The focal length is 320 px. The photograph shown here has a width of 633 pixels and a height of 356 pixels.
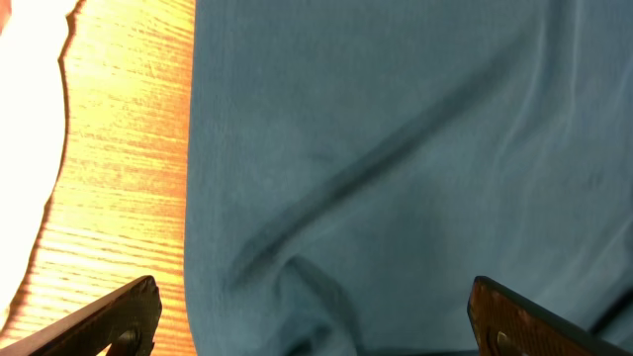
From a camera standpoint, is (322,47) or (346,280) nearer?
(322,47)

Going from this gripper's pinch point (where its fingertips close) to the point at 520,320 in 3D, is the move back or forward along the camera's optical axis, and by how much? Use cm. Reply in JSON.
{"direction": "back", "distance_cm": 2.3}

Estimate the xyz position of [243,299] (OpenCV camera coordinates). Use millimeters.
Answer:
(-51, 84, 222)

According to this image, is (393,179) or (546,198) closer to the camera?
(393,179)

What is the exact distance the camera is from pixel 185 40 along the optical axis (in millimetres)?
176

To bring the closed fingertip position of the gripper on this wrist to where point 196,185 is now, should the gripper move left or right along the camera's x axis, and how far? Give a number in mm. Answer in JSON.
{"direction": "left", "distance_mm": 73}

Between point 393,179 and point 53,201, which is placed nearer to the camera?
point 53,201

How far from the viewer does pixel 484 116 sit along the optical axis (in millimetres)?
239

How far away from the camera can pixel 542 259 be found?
11.51 inches

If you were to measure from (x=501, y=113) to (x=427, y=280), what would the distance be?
5.66 inches

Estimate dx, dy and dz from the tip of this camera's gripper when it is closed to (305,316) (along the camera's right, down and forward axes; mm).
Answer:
(-8, 70, 144)

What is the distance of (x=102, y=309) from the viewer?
7.1 centimetres

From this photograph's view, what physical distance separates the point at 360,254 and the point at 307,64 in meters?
0.139

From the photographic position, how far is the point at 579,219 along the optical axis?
292mm

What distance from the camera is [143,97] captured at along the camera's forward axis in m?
0.177

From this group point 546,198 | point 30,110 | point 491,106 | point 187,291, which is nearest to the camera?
point 30,110

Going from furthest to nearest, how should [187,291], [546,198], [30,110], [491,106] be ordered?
[546,198] → [491,106] → [187,291] → [30,110]

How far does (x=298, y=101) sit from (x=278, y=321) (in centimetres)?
15.8

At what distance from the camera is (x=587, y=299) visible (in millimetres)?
320

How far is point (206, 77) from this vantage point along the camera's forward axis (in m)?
0.183

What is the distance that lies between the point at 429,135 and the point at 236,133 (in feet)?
0.442

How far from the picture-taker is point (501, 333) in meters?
0.080

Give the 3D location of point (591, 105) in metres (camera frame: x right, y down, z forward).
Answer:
(0.229, -0.061, 0.265)

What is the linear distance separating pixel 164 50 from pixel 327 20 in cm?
9.6

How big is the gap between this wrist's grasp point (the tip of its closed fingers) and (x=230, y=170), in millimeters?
123

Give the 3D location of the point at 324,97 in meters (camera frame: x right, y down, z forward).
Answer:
(0.005, -0.052, 0.204)

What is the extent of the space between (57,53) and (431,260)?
0.907 feet
